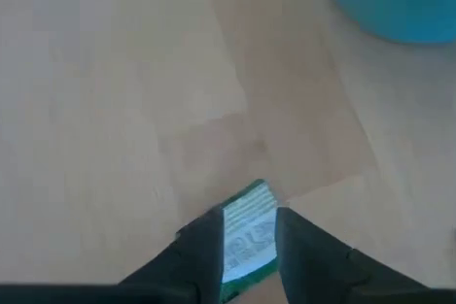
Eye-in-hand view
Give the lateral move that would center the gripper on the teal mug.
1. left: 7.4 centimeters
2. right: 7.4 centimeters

2

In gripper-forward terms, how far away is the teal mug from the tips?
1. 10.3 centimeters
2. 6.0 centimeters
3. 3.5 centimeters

2

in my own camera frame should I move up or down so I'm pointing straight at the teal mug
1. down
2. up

2

